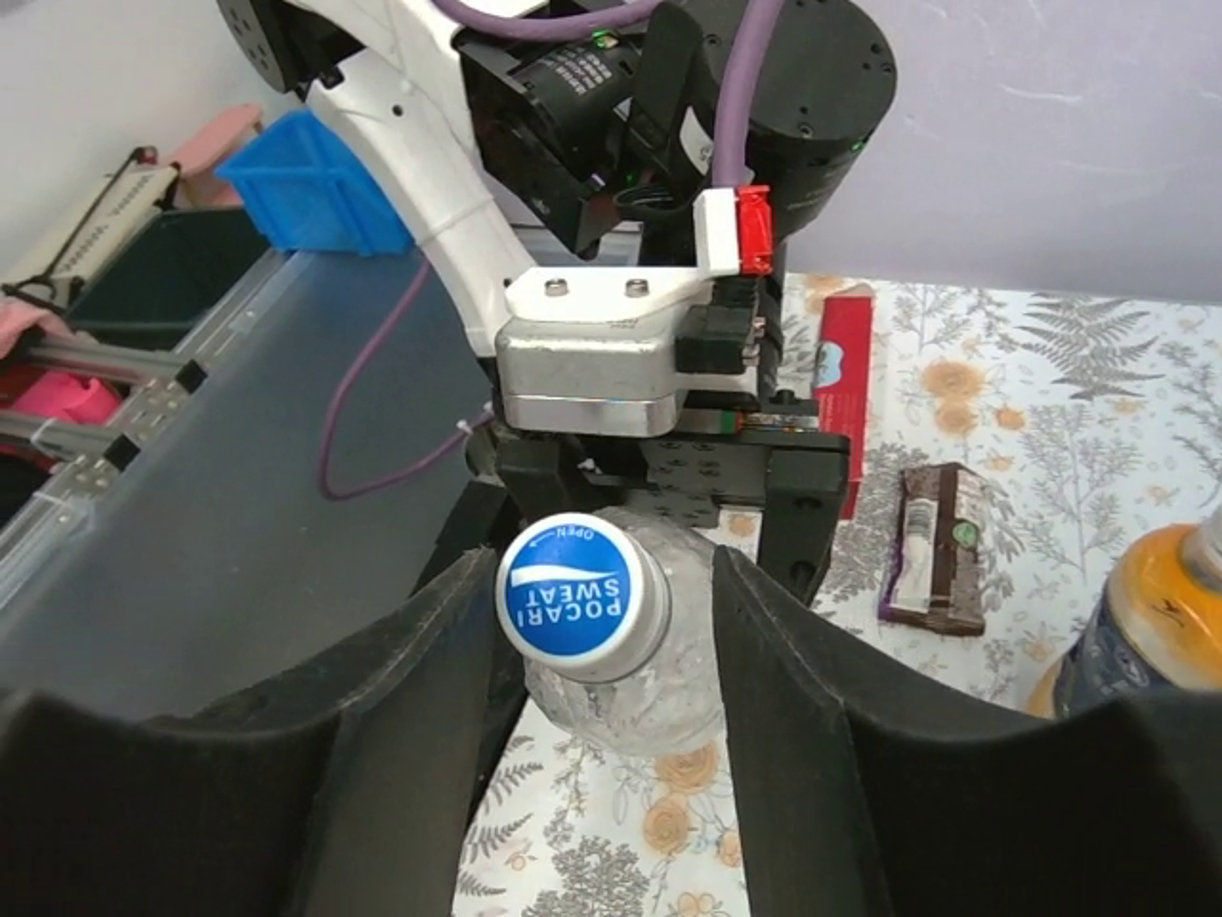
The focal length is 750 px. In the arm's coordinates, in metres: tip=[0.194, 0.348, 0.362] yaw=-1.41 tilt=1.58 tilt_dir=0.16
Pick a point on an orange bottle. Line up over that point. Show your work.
Orange bottle: at (1152, 635)
Going straight down, the gripper lands at: (604, 563)
Offset right in the picture ~ 0.184 m
Offset up in the picture ~ 0.057 m (measured in the arm's xy plane; from this camera angle, the point appears below the landing spot)
Picture right, in the arm's axes = (cos(yaw), sin(yaw)) = (cos(-1.41), sin(-1.41)) = (0.160, -0.987)
Picture up, in the arm's axes = (-sin(yaw), cos(yaw)) = (0.987, 0.160)
Move = offset right * picture right + offset up * picture up = 0.184 * (0.160, -0.987) + 0.057 * (0.987, 0.160) = (0.086, -0.172) m
New position = tip + move = (0.194, 0.348) + (0.086, -0.172) = (0.280, 0.176) m
Distance to move = sqrt(0.086**2 + (-0.172)**2) = 0.192 m
Lined up to begin with (within 0.02 m)? 0.192 >= 0.02, so no
